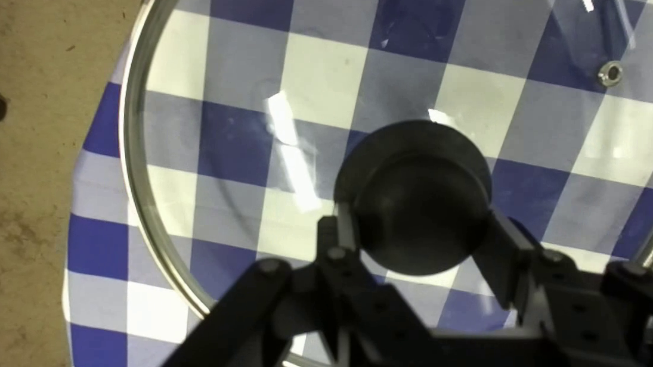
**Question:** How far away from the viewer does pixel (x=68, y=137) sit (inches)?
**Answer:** Somewhere near 43.2 inches.

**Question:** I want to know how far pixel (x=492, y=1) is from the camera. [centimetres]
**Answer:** 20.5 centimetres.

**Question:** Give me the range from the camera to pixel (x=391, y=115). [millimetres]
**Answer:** 229 millimetres.

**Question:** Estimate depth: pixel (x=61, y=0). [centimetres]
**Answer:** The depth is 97.4 centimetres.

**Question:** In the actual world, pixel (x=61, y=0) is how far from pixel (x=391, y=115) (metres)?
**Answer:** It's about 1.035 metres.

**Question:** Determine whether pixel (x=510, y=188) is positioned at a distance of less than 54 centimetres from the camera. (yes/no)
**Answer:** Yes

